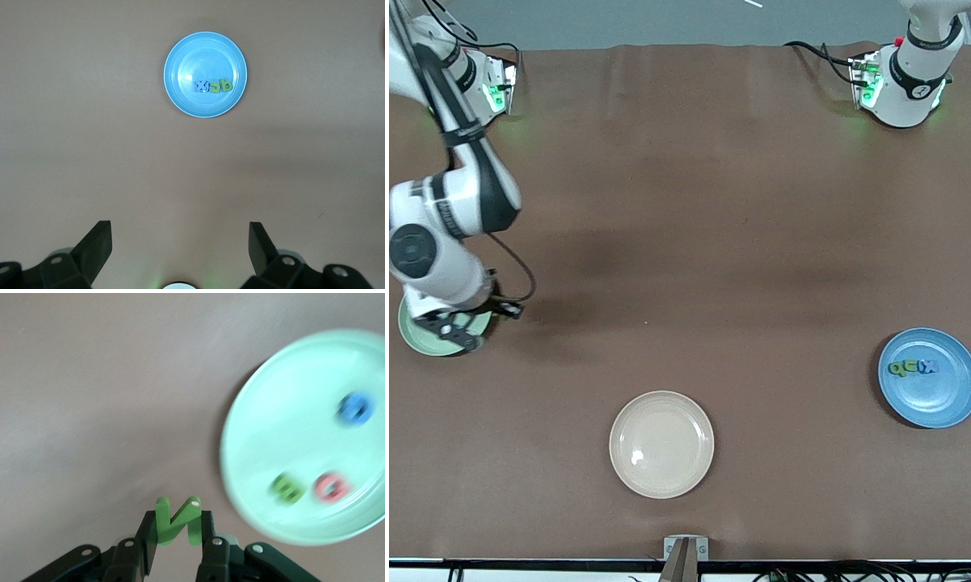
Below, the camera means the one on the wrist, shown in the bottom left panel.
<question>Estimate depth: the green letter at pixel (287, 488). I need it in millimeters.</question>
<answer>236 mm.</answer>
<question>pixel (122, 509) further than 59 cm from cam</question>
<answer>No.</answer>
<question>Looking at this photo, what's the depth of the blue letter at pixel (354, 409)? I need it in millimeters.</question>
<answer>225 mm.</answer>
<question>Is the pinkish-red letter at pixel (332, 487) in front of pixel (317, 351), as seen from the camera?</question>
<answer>No.</answer>
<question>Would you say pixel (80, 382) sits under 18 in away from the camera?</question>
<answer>Yes.</answer>
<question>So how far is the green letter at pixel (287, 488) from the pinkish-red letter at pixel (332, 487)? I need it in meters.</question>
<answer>0.049 m.</answer>
